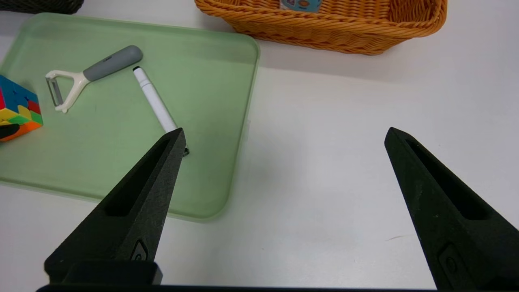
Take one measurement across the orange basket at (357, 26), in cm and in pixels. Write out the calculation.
True size: about 25.5 cm
Edges: (233, 27), (440, 27)
Apparent size = 440 - 233 = 207 px
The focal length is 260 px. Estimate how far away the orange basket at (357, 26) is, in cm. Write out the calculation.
Distance from the camera = focal length * true size / apparent size = 260 * 25.5 / 207 = 32.0 cm
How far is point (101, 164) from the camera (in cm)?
34.8
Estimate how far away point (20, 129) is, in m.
0.35
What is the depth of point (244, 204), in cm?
32.4
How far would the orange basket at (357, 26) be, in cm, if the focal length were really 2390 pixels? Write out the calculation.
Distance from the camera = focal length * true size / apparent size = 2390 * 25.5 / 207 = 294.4 cm
